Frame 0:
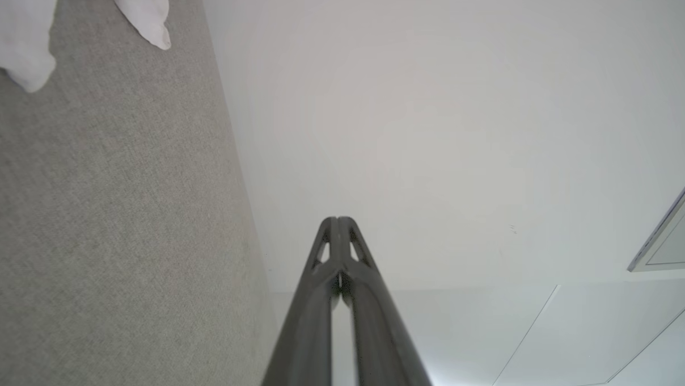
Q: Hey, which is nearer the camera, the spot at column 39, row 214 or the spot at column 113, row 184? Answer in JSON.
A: {"answer": "spot at column 39, row 214"}
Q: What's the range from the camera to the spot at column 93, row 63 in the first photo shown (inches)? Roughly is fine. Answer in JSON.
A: {"answer_in": 6}
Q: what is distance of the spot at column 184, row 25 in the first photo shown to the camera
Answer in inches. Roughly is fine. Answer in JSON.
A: {"answer_in": 10}
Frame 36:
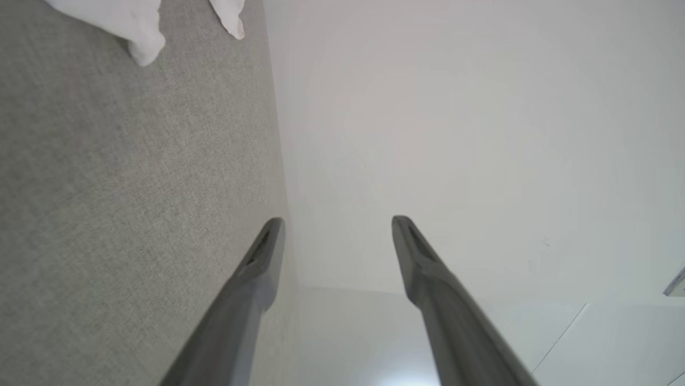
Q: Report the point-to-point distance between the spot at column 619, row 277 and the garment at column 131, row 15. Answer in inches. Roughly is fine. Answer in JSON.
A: {"answer_in": 36}
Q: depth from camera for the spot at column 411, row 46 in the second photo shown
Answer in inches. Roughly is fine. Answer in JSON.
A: {"answer_in": 19}
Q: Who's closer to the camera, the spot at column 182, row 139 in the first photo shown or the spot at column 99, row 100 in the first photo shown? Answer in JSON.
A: {"answer": "spot at column 99, row 100 in the first photo shown"}
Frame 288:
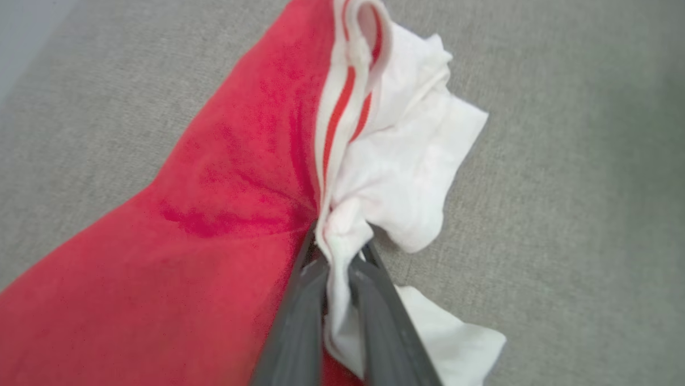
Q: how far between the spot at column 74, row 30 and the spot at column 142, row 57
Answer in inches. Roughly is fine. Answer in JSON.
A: {"answer_in": 3}
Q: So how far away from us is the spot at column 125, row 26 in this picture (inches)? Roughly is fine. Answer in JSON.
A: {"answer_in": 7}
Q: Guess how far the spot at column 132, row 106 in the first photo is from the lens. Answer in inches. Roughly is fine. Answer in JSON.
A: {"answer_in": 7}
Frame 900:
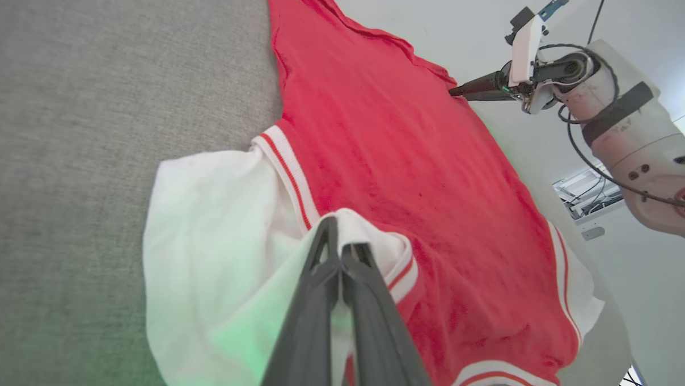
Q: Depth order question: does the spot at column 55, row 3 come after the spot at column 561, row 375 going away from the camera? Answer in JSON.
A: {"answer": false}
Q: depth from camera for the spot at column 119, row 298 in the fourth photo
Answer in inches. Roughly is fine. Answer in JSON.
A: {"answer_in": 4}
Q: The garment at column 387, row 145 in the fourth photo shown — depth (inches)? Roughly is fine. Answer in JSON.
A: {"answer_in": 9}
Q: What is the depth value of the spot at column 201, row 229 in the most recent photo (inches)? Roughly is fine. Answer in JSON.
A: {"answer_in": 5}
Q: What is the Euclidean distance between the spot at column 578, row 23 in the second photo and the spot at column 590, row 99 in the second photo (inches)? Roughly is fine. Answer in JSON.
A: {"answer_in": 5}
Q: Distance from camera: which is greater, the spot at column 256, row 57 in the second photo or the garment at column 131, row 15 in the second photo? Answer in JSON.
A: {"answer": "spot at column 256, row 57 in the second photo"}
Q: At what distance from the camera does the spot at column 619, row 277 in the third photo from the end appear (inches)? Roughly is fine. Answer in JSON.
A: {"answer_in": 24}
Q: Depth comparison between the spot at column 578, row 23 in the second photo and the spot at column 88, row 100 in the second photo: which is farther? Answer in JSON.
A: {"answer": "spot at column 578, row 23 in the second photo"}
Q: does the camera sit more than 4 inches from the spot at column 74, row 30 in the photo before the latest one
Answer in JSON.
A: {"answer": true}
